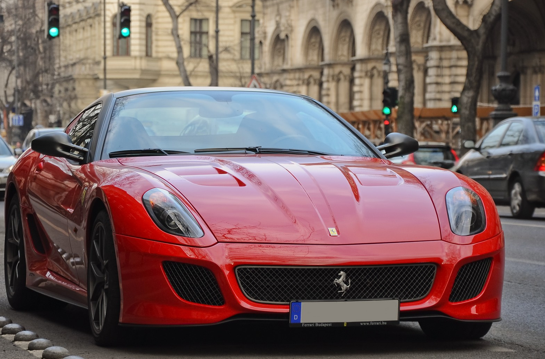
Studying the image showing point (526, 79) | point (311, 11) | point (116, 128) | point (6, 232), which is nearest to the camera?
point (116, 128)

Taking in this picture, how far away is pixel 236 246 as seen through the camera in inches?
194

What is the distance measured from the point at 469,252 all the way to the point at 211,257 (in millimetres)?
1173

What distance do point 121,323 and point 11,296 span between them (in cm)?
218

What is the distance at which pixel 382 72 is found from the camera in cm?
5510

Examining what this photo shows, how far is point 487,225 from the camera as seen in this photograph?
531cm

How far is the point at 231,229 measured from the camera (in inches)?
196

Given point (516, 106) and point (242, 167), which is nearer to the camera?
point (242, 167)

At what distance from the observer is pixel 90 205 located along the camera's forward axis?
5.53 metres

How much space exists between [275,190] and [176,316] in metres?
0.77

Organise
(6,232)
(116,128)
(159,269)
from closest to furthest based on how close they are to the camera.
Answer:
(159,269), (116,128), (6,232)

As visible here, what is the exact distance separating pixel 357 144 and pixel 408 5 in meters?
27.4

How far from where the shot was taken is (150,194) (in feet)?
16.9

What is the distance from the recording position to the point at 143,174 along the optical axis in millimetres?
5406

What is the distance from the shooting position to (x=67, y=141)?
6.23 meters

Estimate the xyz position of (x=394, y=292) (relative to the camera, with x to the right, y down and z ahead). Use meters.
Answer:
(0.53, 0.49, 4.97)

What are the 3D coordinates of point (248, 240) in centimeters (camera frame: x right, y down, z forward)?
(-10, 27, 494)

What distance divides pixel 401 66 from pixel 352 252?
97.7 ft

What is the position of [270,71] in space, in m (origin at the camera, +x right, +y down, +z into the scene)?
(-0.14, -6.63, 69.88)

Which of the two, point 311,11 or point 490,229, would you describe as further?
point 311,11

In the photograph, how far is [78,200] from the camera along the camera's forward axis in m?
5.82

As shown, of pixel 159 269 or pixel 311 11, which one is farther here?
pixel 311 11

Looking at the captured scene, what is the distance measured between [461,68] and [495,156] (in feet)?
89.2
